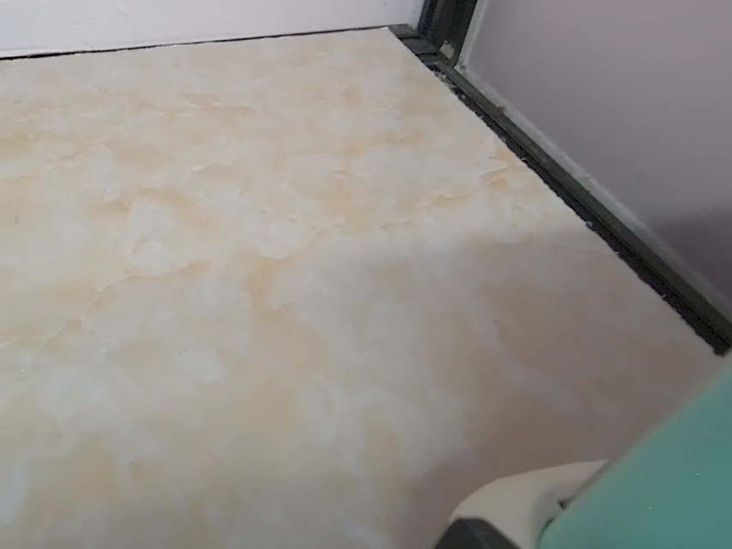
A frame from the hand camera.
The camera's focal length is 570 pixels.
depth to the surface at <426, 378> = 248 mm
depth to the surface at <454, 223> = 320 mm
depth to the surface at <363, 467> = 214 mm
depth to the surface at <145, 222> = 274 mm
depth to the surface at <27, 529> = 165 mm
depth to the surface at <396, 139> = 369 mm
